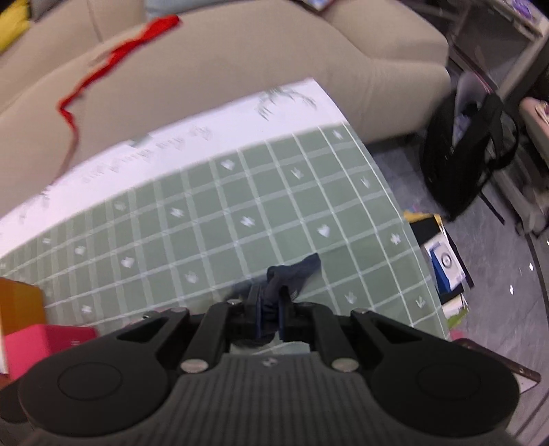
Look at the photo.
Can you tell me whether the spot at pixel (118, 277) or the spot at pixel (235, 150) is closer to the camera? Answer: the spot at pixel (118, 277)
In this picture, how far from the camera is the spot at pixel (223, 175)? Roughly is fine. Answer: 0.38 metres
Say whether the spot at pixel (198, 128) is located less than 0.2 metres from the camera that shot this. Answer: nope
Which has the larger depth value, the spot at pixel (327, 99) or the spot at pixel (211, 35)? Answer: the spot at pixel (211, 35)
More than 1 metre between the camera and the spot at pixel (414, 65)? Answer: nope
